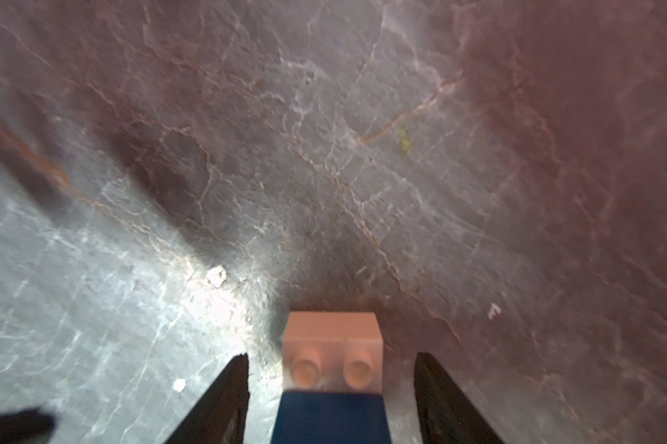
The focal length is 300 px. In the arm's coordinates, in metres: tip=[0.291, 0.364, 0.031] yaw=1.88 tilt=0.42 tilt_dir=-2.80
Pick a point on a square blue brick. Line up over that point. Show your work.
Square blue brick: at (331, 438)
Where the gripper would land: (329, 375)
Error right in the picture ≈ 0.001 m
Error up in the picture ≈ -0.006 m
Picture right, in the arm's axes = (cos(yaw), sin(yaw)) = (cos(1.88), sin(1.88)) = (-0.304, 0.953)
Picture up, in the arm's axes = (-sin(yaw), cos(yaw)) = (-0.953, -0.304)
Move = error right × picture right + error up × picture up = 0.001 × (-0.304, 0.953) + (-0.006) × (-0.953, -0.304) = (0.005, 0.003) m
Target = tip + move = (0.291, 0.364) + (0.005, 0.003) = (0.296, 0.367) m
Distance to move = √(0.005² + 0.003²) = 0.006 m
Already lined up (within 0.02 m)? 0.006 < 0.02, so yes
